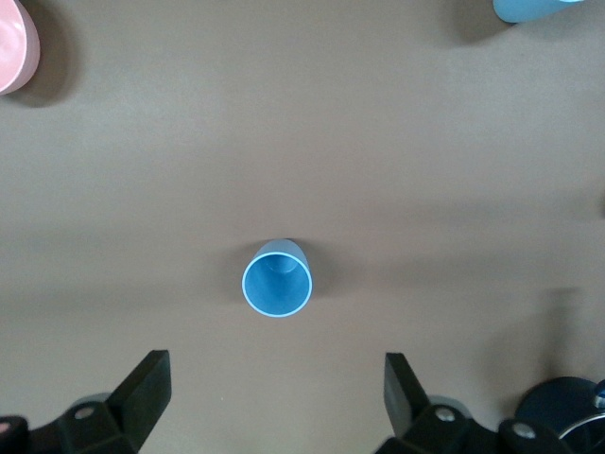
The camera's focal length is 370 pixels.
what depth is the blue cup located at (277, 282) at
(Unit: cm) The depth of the blue cup located at (277, 282) is 49.5 centimeters.
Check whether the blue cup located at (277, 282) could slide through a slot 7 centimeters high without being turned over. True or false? False
